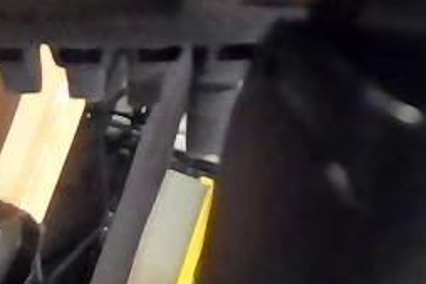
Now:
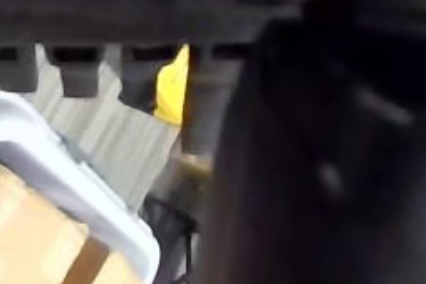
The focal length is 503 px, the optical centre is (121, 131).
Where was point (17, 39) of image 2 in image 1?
on the gripper
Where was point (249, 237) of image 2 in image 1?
on the gripper
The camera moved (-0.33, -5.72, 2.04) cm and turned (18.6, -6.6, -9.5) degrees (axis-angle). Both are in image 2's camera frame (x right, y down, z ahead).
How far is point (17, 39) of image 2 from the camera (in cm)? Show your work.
Same point in image 1: it moves with the camera, so can't triangulate
Depth by eye ≈ 8.0 cm
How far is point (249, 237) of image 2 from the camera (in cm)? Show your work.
Same point in image 1: it moves with the camera, so can't triangulate
Depth by eye ≈ 5.7 cm
